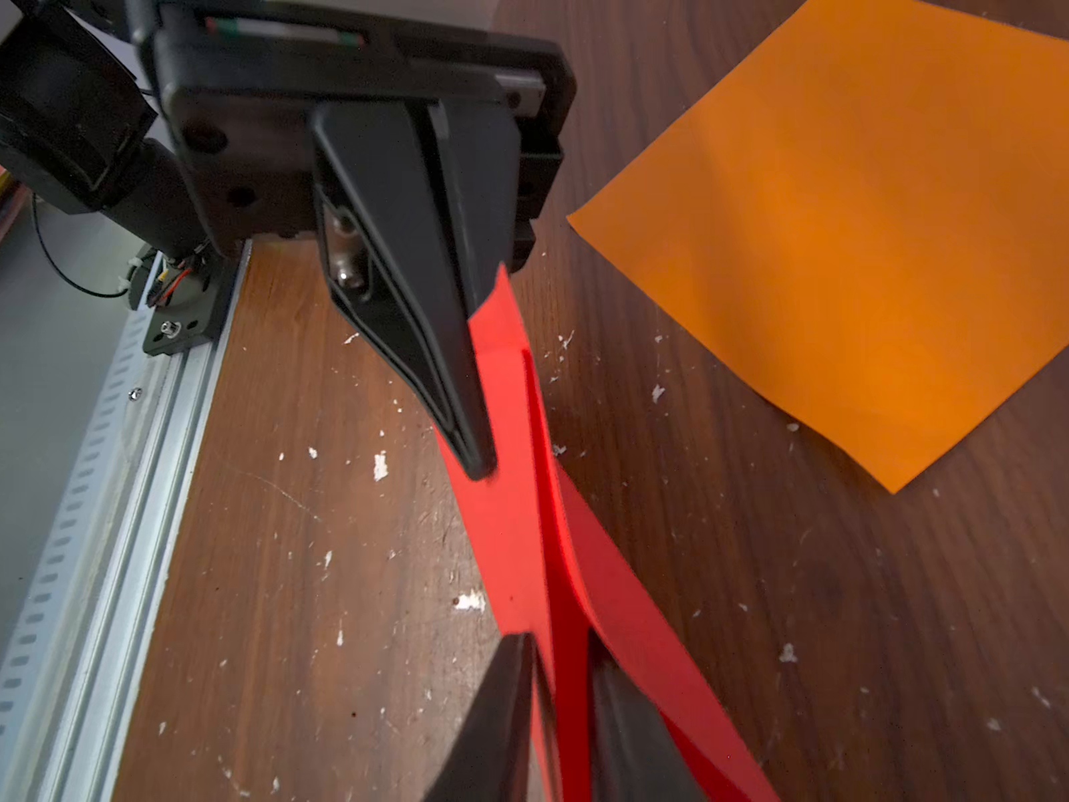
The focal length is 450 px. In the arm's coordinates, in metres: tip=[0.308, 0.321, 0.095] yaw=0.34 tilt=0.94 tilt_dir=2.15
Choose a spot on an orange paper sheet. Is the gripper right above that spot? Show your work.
Orange paper sheet: at (882, 207)
Going straight down, the gripper lands at: (540, 659)
Gap right in the image: about 0.127 m
Gap up in the image: about 0.157 m
Image right, in the arm's axes = (cos(yaw), sin(yaw)) = (cos(0.34), sin(0.34)) = (0.943, 0.333)
Image up, in the arm's axes = (-sin(yaw), cos(yaw)) = (-0.333, 0.943)
Move = gap right * image right + gap up * image up = 0.127 * (0.943, 0.333) + 0.157 * (-0.333, 0.943) = (0.067, 0.190) m
New position = tip + move = (0.308, 0.321) + (0.067, 0.190) = (0.375, 0.511) m
Distance to move = sqrt(0.067^2 + 0.190^2) = 0.201 m
Lined up (within 0.02 m)? 0.201 >= 0.02, so no
